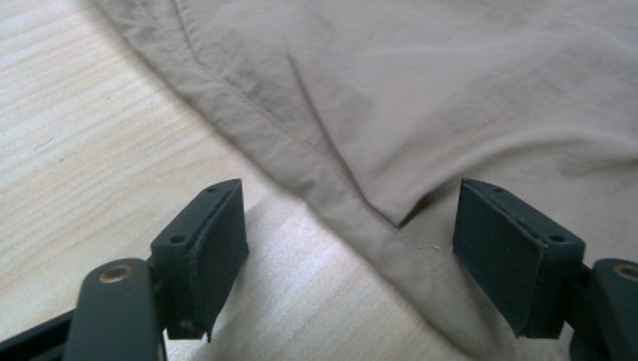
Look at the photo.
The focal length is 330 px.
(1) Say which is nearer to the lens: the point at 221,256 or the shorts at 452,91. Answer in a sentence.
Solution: Measured from the camera, the closer of the point at 221,256 and the shorts at 452,91 is the point at 221,256.
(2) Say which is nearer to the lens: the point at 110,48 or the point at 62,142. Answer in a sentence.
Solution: Measured from the camera, the closer of the point at 110,48 and the point at 62,142 is the point at 62,142.
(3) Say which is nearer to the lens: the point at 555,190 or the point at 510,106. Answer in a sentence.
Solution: Measured from the camera, the closer of the point at 555,190 and the point at 510,106 is the point at 555,190.
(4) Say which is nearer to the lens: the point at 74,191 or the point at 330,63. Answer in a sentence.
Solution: Measured from the camera, the closer of the point at 74,191 and the point at 330,63 is the point at 74,191.
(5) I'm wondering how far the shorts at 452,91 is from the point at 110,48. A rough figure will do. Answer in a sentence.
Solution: Going straight from the point at 110,48 to the shorts at 452,91 covers 0.15 m.
